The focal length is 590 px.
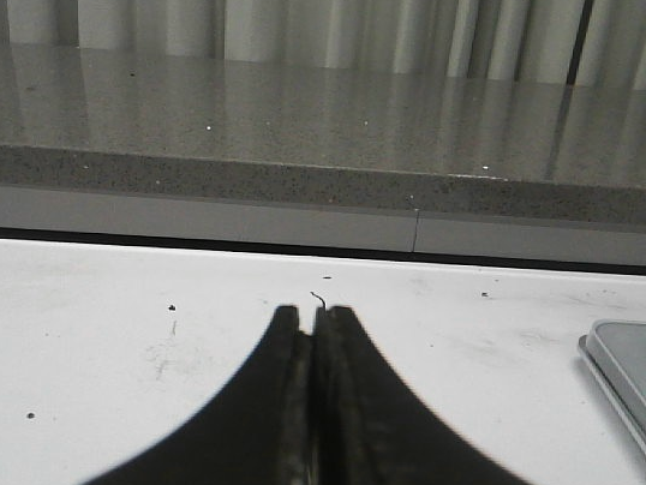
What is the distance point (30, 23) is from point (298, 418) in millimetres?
1233

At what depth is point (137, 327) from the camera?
462 millimetres

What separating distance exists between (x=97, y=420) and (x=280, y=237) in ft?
0.896

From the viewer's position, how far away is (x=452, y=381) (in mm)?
431

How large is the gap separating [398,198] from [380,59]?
2.178 feet

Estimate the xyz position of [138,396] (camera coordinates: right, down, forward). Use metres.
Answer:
(-0.120, 0.100, 0.391)

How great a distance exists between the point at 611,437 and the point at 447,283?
0.679 ft

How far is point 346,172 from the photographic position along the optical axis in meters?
0.560

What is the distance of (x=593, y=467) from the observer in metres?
0.364

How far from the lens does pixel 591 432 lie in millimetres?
393

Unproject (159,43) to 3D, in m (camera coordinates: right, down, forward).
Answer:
(-0.318, -0.385, 1.128)

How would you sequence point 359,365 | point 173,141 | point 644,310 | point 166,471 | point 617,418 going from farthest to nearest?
point 173,141 > point 644,310 > point 617,418 > point 359,365 > point 166,471

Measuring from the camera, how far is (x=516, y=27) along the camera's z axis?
1.114m

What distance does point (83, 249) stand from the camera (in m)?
0.576

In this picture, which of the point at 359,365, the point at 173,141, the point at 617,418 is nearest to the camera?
the point at 359,365

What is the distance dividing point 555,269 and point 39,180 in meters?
0.521

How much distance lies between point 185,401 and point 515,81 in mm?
988

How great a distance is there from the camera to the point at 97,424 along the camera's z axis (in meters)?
0.366

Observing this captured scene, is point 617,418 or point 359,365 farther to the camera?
point 617,418

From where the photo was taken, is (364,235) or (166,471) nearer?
(166,471)

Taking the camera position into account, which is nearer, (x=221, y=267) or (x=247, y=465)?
(x=247, y=465)

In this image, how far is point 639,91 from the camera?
1135 mm

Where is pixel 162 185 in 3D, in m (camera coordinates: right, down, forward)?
(-0.155, -0.055, 0.568)
